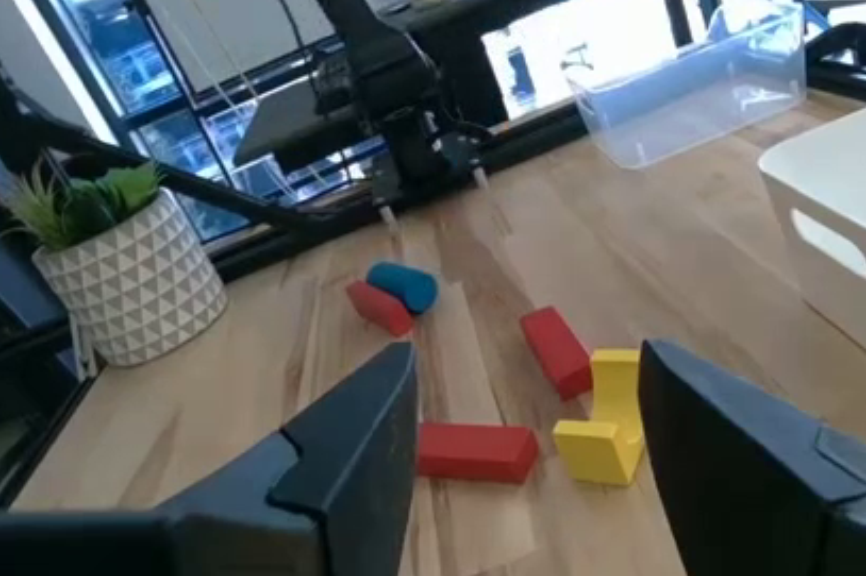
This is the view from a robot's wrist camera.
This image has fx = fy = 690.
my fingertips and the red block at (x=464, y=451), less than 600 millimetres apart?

yep

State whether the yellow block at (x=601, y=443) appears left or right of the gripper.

right

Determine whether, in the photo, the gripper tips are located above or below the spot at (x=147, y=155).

In the photo, the gripper tips are below the spot at (x=147, y=155).

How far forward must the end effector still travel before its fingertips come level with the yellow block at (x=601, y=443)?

Close to 157 millimetres.

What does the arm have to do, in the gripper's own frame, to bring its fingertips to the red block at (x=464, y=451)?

You'd move 14 millimetres left, 161 millimetres down and 193 millimetres forward.

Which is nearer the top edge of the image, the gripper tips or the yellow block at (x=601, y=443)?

The gripper tips are closer to the top edge than the yellow block at (x=601, y=443).

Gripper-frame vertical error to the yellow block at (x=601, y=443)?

Go 129 millimetres down.

